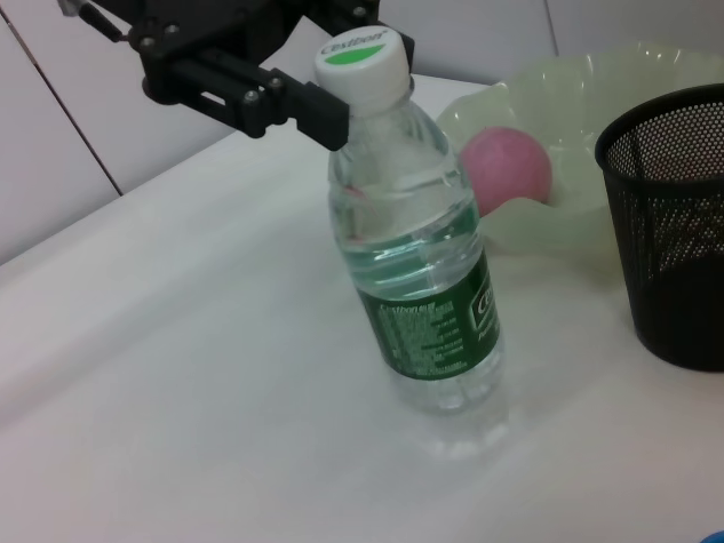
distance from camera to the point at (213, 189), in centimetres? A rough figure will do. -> The point at (213, 189) sits about 74 centimetres away.
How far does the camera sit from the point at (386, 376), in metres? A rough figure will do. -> It's roughly 0.39 metres from the lens.
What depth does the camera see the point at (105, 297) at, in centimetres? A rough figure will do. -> It's about 61 centimetres away.
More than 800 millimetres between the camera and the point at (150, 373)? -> no
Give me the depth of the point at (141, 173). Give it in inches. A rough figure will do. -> Around 35 inches.
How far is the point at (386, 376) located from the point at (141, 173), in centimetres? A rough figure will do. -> 60 centimetres
